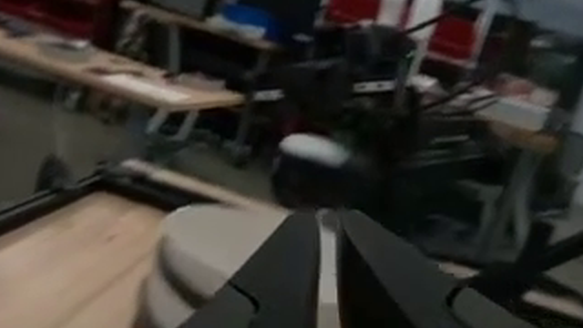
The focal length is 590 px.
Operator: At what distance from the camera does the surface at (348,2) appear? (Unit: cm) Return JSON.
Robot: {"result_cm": 371.0}
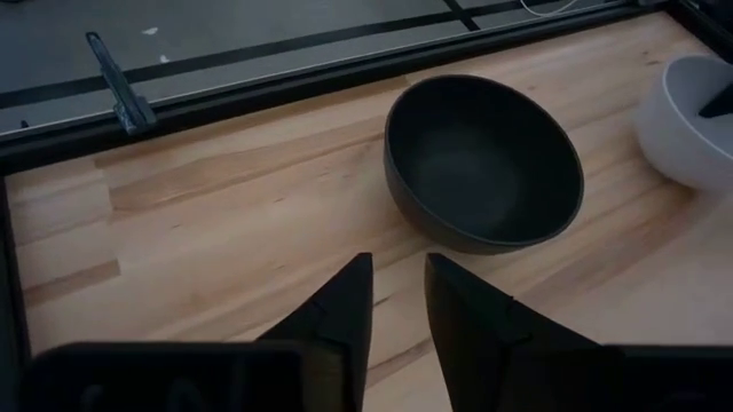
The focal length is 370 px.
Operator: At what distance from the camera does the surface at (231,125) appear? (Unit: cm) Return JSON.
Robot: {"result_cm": 32.6}
